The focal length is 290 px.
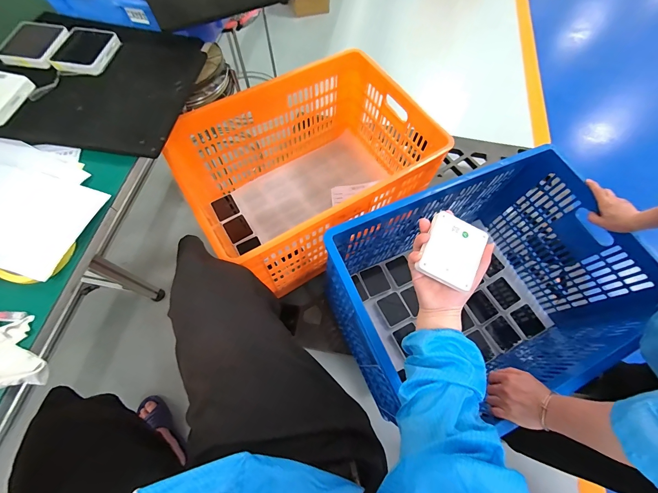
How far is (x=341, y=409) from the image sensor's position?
48.6cm

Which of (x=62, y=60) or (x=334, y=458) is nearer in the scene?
(x=334, y=458)

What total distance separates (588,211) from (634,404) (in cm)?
56.0

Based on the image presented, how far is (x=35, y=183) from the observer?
462mm

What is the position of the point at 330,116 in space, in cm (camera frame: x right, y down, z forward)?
(0.6, -47.5, 106.6)

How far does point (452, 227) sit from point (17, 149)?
2.282 feet

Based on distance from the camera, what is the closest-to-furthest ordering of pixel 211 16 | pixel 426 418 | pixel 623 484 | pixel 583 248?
pixel 426 418, pixel 211 16, pixel 623 484, pixel 583 248

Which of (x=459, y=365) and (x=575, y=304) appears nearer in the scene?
(x=459, y=365)

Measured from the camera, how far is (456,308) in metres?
0.44

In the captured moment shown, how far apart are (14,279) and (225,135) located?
2.124 ft

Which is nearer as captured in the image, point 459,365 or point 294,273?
point 459,365

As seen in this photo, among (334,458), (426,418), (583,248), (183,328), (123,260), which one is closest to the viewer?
(426,418)

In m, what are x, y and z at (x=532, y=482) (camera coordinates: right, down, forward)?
(0.713, 0.824, 1.021)

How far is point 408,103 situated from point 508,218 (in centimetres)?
51.4

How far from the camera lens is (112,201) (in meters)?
0.44

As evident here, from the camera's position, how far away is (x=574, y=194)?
761mm

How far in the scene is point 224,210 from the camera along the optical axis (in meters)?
1.15

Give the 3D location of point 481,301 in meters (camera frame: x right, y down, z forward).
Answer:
(0.674, 0.240, 1.286)

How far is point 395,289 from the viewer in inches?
38.95

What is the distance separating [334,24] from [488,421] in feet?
7.00

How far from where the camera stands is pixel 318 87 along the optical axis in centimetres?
92.3

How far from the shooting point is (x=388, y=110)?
3.036 feet

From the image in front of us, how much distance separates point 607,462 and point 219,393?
0.89 m
